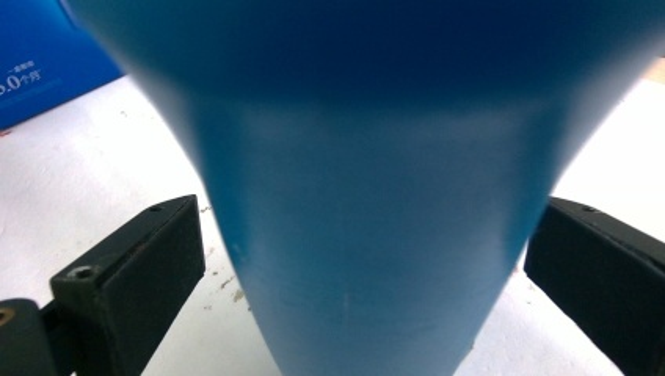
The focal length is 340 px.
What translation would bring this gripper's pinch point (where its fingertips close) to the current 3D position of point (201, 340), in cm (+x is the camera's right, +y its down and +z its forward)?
(-6.9, 6.2, 4.4)

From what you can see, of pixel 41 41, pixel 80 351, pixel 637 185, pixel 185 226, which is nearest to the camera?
pixel 80 351

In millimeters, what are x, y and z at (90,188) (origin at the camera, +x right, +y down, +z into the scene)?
(-160, 0, 224)

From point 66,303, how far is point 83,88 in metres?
0.317

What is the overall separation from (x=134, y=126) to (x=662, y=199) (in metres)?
0.354

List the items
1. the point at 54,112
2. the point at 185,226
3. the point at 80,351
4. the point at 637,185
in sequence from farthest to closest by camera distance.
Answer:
the point at 54,112 → the point at 637,185 → the point at 185,226 → the point at 80,351

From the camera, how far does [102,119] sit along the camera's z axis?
0.276 m

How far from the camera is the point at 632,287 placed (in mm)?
65

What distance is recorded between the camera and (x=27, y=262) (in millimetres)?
190

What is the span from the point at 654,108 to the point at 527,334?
20.9 cm

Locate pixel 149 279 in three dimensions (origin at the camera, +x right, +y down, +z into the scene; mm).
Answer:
(-38, 19, 70)

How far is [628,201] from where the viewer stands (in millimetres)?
191

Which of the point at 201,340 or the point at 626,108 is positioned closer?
the point at 201,340

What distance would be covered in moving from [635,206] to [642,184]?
20mm

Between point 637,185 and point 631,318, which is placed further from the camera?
point 637,185

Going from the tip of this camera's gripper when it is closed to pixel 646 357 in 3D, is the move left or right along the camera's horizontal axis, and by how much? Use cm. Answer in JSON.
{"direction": "right", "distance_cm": 5.0}

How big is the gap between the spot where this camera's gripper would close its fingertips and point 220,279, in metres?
0.099

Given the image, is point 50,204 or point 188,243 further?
point 50,204

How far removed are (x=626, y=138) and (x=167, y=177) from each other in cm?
30.6

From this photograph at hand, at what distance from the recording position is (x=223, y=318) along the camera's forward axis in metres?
0.162

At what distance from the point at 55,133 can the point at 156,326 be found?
0.275 metres

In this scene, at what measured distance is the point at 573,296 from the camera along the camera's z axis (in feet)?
0.260

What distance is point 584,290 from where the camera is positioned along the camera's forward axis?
3.01 inches

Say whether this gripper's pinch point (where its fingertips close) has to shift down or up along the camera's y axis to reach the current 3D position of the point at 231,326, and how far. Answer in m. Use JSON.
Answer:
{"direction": "down", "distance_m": 0.057}

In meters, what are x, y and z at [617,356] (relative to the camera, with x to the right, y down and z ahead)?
(0.059, 0.034, 0.069)

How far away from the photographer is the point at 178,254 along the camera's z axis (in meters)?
0.081

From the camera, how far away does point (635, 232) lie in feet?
0.237
